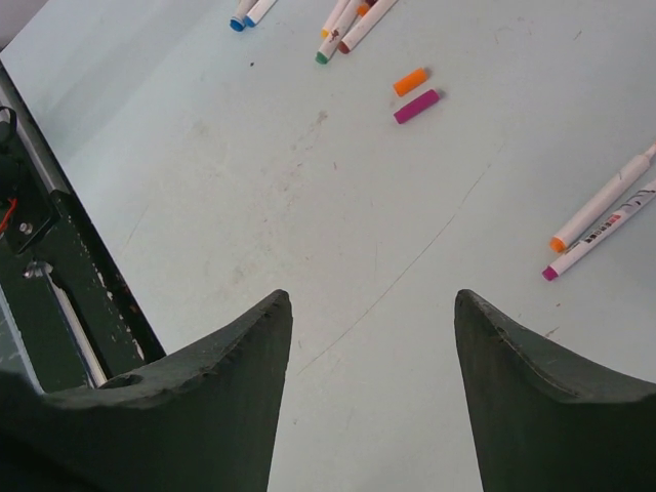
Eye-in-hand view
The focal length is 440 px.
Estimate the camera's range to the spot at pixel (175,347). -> 0.438 m
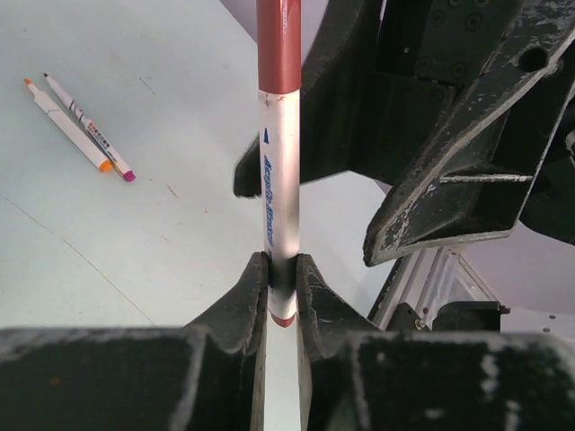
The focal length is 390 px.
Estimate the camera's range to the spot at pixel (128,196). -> 0.373 m
